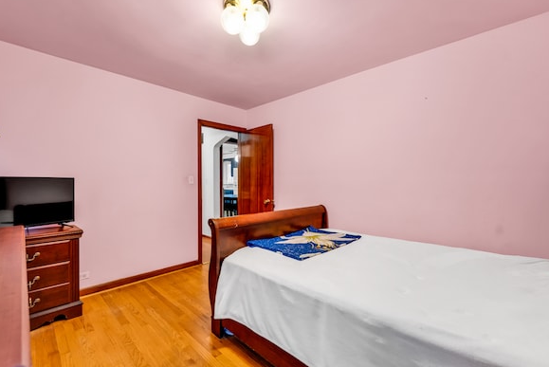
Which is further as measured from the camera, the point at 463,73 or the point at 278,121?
the point at 278,121

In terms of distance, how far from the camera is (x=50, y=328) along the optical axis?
2024mm

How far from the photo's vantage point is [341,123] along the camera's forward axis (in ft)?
10.3

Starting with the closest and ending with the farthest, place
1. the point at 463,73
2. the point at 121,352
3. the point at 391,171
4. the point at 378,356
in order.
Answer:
the point at 378,356 < the point at 121,352 < the point at 463,73 < the point at 391,171

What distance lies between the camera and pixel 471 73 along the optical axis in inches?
89.8

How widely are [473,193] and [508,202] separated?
23 cm

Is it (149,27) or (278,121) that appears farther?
(278,121)

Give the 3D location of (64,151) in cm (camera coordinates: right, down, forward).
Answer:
(-208, -31, 253)

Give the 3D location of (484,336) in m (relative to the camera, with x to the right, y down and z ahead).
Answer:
(0.76, 0.55, 0.94)

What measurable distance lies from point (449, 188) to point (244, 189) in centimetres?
279

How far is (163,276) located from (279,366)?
2191 mm

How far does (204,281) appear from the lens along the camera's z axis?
304 cm

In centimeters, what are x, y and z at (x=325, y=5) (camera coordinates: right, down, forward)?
(35, -122, 183)

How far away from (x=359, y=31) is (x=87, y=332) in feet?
10.6

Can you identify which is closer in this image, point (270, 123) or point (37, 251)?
point (37, 251)

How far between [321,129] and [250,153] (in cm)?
130

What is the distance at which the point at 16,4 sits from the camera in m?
1.78

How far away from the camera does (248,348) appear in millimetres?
1813

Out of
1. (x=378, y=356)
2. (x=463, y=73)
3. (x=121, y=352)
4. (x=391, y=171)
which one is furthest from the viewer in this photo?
(x=391, y=171)

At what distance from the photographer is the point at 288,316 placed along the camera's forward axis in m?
1.41

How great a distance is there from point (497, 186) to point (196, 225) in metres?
3.30

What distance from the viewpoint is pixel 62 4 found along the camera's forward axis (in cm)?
178

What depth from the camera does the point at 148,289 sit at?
9.13ft
